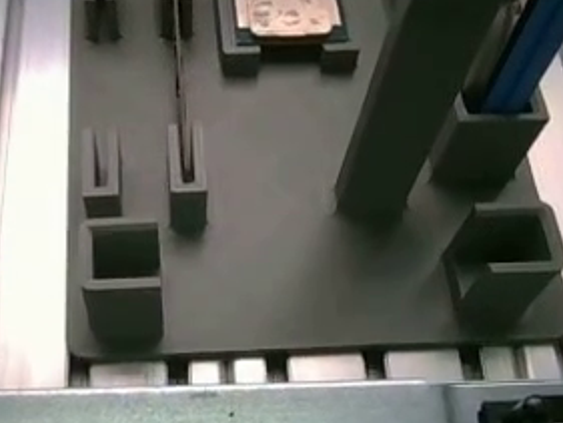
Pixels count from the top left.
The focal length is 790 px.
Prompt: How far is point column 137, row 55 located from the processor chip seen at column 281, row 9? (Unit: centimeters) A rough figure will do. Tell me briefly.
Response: About 7 cm, straight-line.

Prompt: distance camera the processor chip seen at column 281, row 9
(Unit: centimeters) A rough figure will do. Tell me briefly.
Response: Somewhere near 40 cm.

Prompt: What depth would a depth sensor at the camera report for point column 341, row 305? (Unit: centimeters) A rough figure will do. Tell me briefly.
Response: 33 cm from the camera.

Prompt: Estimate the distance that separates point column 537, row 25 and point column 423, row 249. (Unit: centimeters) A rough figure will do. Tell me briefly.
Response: Roughly 10 cm in a straight line.

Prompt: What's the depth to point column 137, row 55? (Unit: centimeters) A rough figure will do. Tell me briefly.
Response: Roughly 40 cm from the viewpoint.

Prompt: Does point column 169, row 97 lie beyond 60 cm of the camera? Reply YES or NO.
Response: NO

